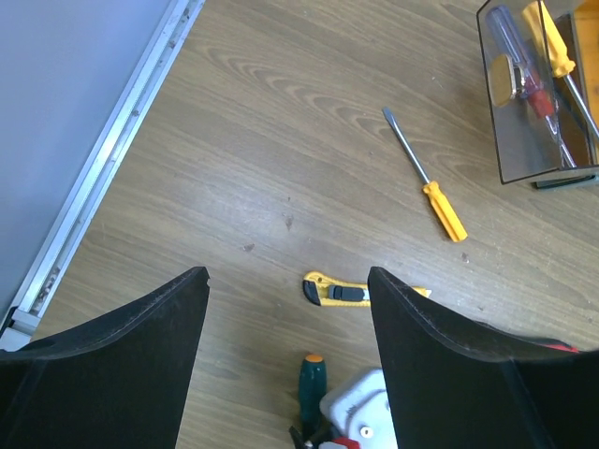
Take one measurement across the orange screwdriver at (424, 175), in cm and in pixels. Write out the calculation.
Physical size ≈ 16.2 cm
Edges: (384, 107), (462, 241)
Size in pixels = √((462 − 384)² + (241 − 107)²) = 155 px
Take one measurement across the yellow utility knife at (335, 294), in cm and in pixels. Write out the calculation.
Physical size ≈ 2.6 cm
Edges: (333, 306), (339, 281)
Size in pixels = √((339 − 333)² + (306 − 281)²) = 26 px
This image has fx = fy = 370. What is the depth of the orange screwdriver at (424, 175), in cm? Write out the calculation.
Distance = focal length × physical size ÷ size in pixels = 370 × 16.2 ÷ 155 = 38.7 cm
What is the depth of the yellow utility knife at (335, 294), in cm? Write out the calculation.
Distance = focal length × physical size ÷ size in pixels = 370 × 2.6 ÷ 26 = 37.0 cm
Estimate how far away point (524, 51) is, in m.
0.309
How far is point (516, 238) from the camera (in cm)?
40.3
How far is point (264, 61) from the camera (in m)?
0.376
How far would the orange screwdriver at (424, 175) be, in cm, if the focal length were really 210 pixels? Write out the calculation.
Distance = focal length × physical size ÷ size in pixels = 210 × 16.2 ÷ 155 = 21.9 cm
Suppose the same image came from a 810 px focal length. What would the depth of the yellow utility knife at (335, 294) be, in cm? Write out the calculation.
Distance = focal length × physical size ÷ size in pixels = 810 × 2.6 ÷ 26 = 81.0 cm
